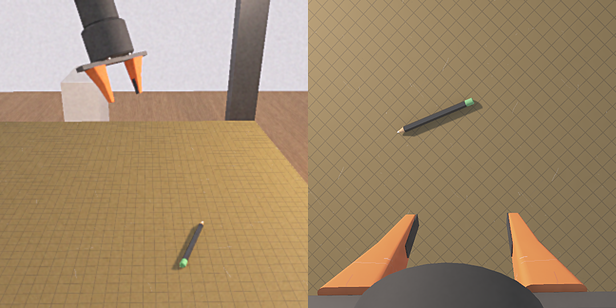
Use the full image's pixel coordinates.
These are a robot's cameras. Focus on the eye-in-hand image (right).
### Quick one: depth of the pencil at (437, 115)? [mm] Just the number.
355

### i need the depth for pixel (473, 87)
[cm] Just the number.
35.6

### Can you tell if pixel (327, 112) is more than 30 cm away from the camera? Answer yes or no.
Yes.

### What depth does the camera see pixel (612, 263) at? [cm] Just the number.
34.2

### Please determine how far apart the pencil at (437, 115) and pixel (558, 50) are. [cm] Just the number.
18.6

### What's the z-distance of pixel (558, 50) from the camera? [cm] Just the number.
34.0

